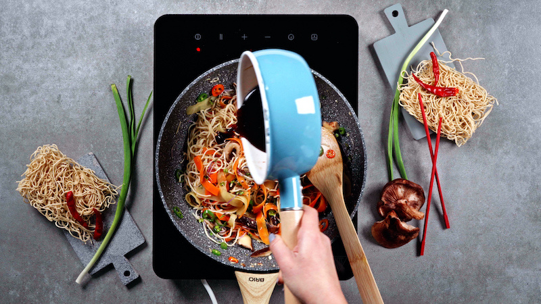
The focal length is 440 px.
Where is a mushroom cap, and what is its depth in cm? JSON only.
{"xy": [393, 232], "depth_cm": 63.5}
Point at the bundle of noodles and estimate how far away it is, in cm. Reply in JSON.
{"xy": [60, 182], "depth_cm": 65.6}
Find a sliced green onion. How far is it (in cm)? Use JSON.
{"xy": [128, 164], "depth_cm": 66.3}
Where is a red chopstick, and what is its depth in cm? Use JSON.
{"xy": [430, 188], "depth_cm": 65.3}
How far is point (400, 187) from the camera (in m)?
0.65
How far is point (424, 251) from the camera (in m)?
0.69
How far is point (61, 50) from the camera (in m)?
0.69
